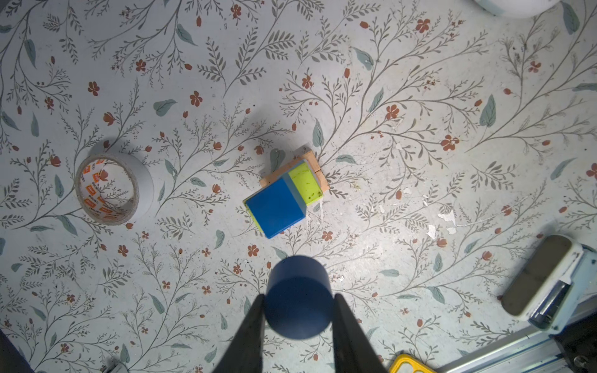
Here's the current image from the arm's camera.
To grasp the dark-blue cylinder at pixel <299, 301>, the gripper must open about 1.1 inches.
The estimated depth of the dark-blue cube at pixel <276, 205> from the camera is 5.5 inches.
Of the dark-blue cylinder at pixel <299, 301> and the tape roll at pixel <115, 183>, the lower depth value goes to the dark-blue cylinder.
